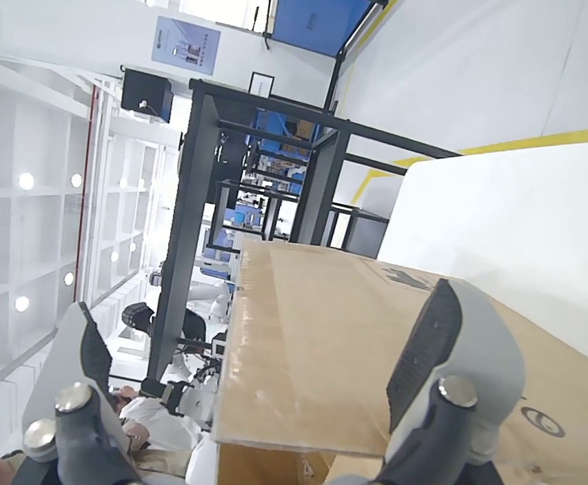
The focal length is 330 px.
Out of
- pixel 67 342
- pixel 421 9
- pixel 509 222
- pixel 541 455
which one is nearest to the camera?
pixel 67 342

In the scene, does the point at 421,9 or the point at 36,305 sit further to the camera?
the point at 36,305

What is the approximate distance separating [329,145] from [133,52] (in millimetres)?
3661

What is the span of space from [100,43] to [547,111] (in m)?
4.071

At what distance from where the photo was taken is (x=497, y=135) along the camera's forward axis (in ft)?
4.470

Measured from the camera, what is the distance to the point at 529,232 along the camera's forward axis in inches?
13.55

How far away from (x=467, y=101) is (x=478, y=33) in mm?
352

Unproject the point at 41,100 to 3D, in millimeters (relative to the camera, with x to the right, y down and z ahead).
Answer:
(-3072, -1717, 3830)

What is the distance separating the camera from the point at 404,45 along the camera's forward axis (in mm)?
2488

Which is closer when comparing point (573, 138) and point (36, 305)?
point (573, 138)

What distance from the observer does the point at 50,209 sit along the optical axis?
167.48 inches

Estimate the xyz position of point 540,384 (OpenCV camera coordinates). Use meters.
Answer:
(0.129, 0.075, 0.172)

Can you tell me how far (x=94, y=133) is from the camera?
4.661 meters

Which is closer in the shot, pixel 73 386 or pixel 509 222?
pixel 73 386

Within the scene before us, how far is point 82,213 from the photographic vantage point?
4765 millimetres

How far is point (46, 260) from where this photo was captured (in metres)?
4.234

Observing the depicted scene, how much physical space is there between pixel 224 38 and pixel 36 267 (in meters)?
3.723

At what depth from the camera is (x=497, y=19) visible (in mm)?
1513

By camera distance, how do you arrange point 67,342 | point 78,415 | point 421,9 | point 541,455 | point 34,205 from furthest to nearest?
point 34,205, point 421,9, point 541,455, point 67,342, point 78,415

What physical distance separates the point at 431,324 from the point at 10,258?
16.277 ft

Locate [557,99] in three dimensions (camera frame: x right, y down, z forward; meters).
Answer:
(0.850, -0.459, 1.113)

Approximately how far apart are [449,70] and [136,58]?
3243 mm
